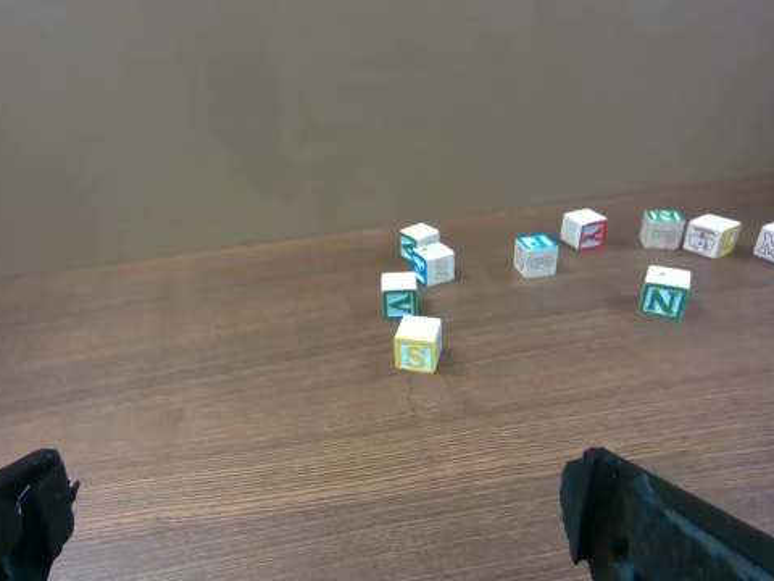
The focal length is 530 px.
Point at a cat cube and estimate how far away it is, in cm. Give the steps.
Location: (418, 333)
Edge pixels: (417, 317), (417, 372)
Size in the image = 372 - 317 = 55 px
Real size ≈ 4.1 cm
Depth = focal length × real size / size in the image = 530 × 4.1 / 55 = 39.5 cm
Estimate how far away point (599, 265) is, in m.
0.49
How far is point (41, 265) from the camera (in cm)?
62.0
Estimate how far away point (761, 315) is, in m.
0.40
